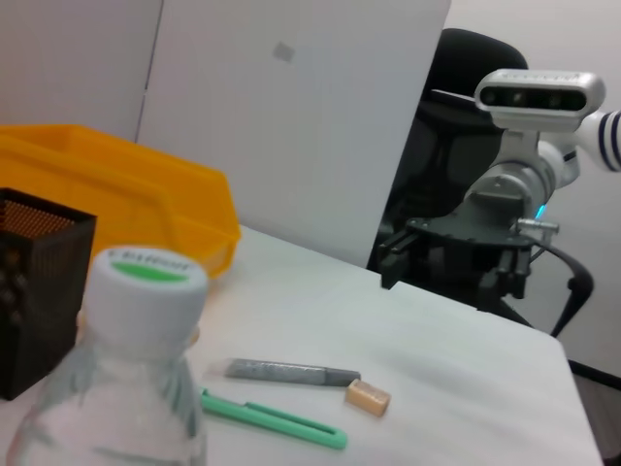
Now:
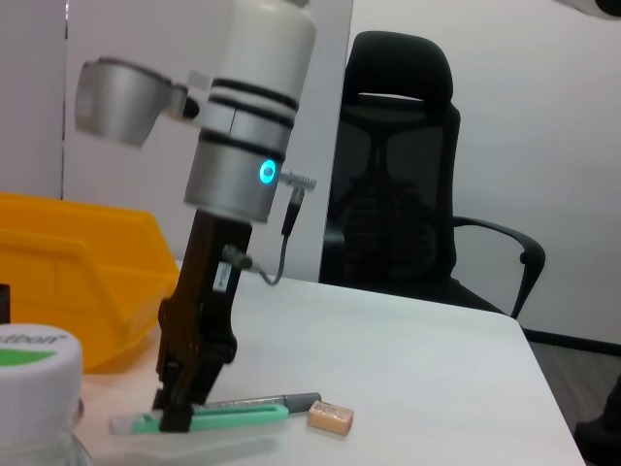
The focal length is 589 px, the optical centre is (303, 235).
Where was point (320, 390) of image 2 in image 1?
[360, 371]
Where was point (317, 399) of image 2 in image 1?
[357, 378]
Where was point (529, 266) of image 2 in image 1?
[575, 293]
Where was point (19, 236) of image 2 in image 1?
[106, 174]
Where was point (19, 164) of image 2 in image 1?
[104, 107]
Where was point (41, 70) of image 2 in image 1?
[137, 19]
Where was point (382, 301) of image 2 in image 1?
[428, 298]
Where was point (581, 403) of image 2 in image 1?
[601, 438]
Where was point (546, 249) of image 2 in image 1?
[595, 278]
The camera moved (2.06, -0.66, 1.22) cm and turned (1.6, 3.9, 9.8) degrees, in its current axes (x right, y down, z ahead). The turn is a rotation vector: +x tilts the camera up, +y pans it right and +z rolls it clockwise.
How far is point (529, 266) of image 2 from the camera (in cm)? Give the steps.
Match in image 1: (575, 293)
Lens distortion: small
Corrected for the turn = (575, 293) rotated by (-1.6, -3.9, -9.8) degrees = (535, 265)
Parallax in x = 535 − 529 = 6 px, too small to triangulate
Estimated depth ≈ 161.1 cm
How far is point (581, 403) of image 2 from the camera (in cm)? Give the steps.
Match in image 1: (601, 438)
Lens distortion: small
Corrected for the turn = (601, 438) rotated by (-1.6, -3.9, -9.8) degrees = (585, 400)
Parallax in x = 585 − 581 = 4 px, too small to triangulate
Estimated depth ≈ 221.9 cm
